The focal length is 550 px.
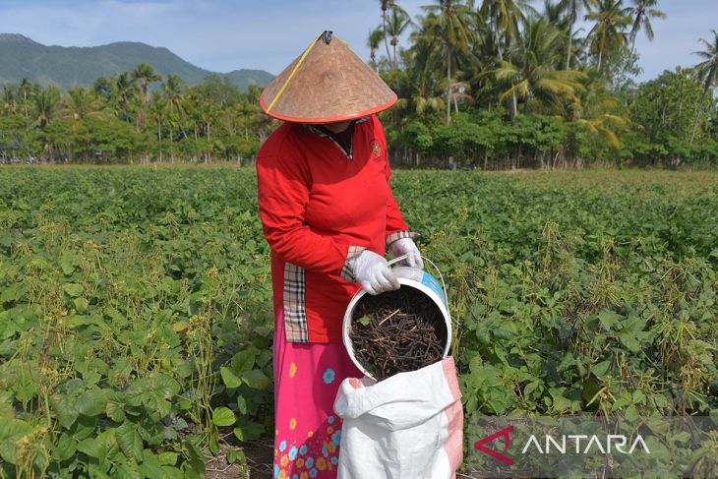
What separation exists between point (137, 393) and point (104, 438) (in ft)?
0.55

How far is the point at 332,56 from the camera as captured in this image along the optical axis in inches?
72.1

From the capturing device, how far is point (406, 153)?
4131 cm

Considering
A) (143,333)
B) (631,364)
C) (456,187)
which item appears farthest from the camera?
(456,187)

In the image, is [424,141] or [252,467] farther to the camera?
[424,141]

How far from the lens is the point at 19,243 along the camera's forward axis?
441 centimetres

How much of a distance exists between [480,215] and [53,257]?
4316mm

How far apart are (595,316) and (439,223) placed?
11.5 ft

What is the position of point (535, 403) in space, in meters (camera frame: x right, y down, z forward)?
(0.80, 0.75, 2.52)

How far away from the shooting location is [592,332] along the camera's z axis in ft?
7.66

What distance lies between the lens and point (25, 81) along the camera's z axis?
6344 centimetres

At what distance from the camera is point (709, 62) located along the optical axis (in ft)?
128

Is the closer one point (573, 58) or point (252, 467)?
point (252, 467)

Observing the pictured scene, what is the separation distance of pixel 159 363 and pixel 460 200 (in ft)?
20.5

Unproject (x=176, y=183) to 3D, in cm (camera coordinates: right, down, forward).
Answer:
(-414, -127, 1258)

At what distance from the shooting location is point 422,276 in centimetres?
180

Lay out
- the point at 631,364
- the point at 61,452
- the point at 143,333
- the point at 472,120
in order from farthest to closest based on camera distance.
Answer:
the point at 472,120 → the point at 143,333 → the point at 631,364 → the point at 61,452

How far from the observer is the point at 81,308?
311 centimetres

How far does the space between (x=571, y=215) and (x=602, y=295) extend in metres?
3.92

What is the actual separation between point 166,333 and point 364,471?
1435 mm

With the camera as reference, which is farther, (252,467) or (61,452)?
(252,467)

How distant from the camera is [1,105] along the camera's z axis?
55844 mm

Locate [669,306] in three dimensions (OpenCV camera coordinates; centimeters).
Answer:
(147, 32, 264)
